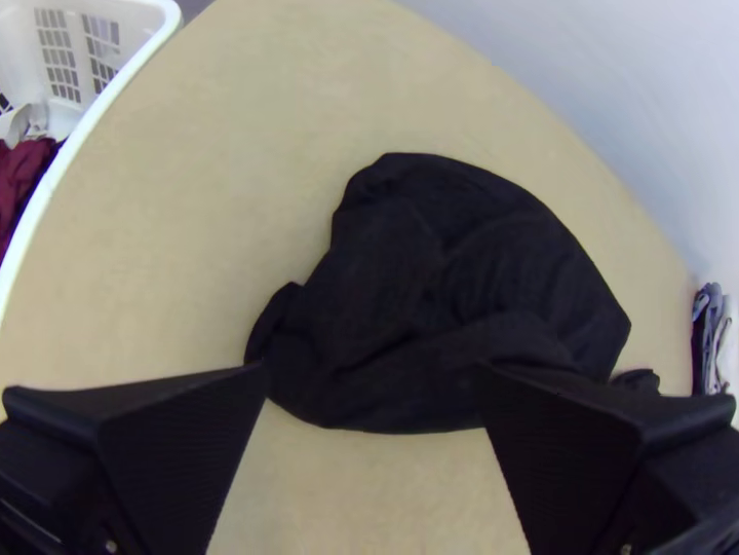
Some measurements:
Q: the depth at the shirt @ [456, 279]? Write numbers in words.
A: Twenty-seven centimetres
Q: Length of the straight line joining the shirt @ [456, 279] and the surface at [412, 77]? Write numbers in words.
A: Twenty centimetres
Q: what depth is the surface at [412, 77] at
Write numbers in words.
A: Thirty centimetres
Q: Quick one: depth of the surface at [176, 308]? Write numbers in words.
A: Twenty centimetres
